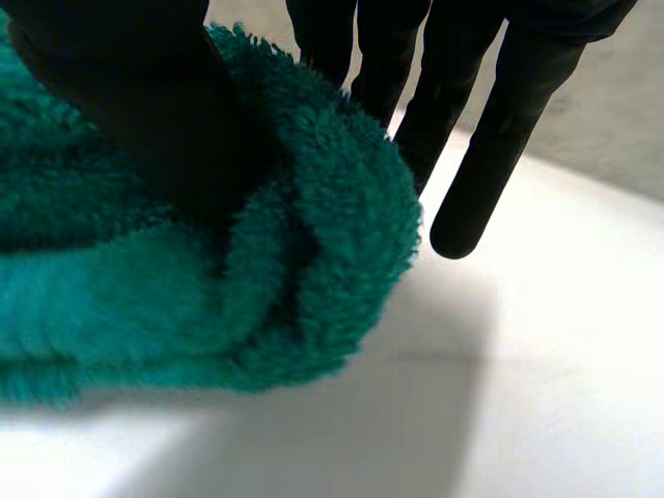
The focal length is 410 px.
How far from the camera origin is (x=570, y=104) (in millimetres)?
524

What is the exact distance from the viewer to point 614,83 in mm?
494

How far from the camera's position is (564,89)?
521 mm

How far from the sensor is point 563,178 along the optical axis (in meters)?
0.501

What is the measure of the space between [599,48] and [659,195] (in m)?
0.197

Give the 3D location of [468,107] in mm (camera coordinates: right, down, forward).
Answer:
(201, -199, 586)

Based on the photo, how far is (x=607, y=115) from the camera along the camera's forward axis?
0.507 meters

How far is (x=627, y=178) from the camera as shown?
0.518 meters

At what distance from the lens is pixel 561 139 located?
1.775ft

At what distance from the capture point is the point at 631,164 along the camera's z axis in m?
0.511

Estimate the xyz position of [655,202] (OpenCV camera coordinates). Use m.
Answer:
(0.405, -0.053, 0.502)

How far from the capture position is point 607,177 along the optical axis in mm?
528

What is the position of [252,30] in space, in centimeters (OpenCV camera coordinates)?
(-13.6, -38.7, 73.0)
